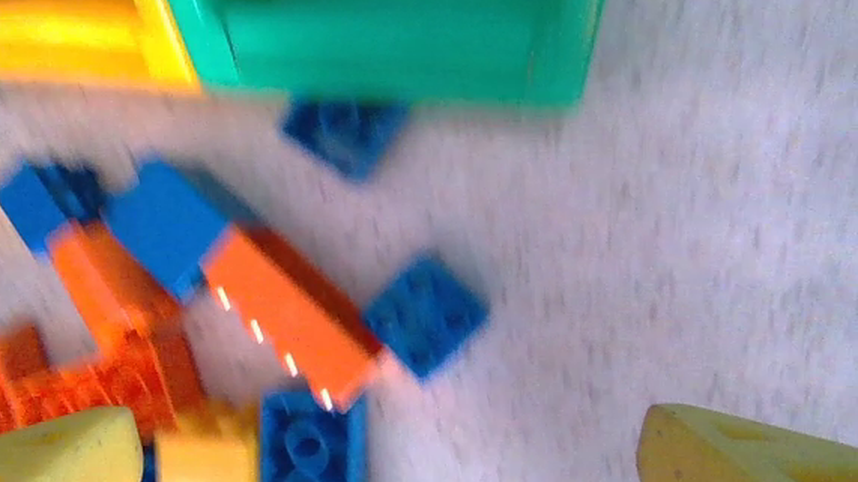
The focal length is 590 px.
Q: The orange brick at pixel x=289, y=305 right or left of gripper?
A: left
Q: To align with the stationary gripper, must the blue brick at pixel x=311, y=448 move right? (Y/N)
A: Y
Q: To get the orange brick at pixel x=289, y=305 to the blue brick at pixel x=311, y=448, which way does it have to go in the frame: down or up?
A: down
